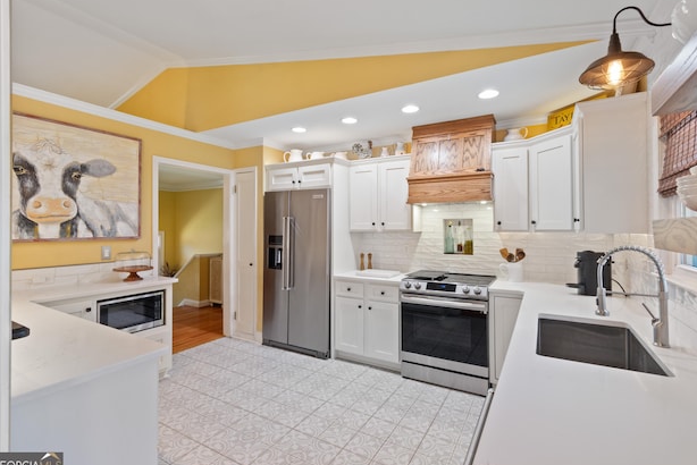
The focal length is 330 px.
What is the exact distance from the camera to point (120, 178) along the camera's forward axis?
124 inches

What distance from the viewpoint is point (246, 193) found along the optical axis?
4.18m

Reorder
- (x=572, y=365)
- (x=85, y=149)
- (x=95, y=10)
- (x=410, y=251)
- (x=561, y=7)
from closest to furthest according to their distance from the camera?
(x=572, y=365) → (x=561, y=7) → (x=95, y=10) → (x=85, y=149) → (x=410, y=251)

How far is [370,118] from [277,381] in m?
2.65

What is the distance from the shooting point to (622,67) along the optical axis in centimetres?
137

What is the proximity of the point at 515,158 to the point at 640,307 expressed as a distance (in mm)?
1521

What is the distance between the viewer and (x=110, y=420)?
1265 mm

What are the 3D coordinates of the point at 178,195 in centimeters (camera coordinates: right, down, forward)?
(-368, -80, 722)

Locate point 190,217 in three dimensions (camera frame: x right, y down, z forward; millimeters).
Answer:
(-3345, -321, 7023)

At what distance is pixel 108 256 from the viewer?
3.09m

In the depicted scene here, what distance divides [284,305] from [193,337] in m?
1.45

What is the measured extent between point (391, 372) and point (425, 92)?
2.59 metres

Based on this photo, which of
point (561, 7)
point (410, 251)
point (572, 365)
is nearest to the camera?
point (572, 365)

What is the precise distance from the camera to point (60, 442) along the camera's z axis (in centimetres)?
115

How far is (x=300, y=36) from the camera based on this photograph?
2.45 m

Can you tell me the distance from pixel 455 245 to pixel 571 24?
212 centimetres

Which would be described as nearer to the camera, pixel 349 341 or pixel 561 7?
pixel 561 7

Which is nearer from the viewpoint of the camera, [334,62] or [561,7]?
[561,7]

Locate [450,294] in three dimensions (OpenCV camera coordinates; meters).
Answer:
(0.90, 0.55, 2.89)

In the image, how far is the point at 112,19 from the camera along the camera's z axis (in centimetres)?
253

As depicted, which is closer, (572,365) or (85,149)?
(572,365)

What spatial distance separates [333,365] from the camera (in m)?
3.43

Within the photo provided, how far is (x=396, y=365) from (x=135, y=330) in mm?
2420
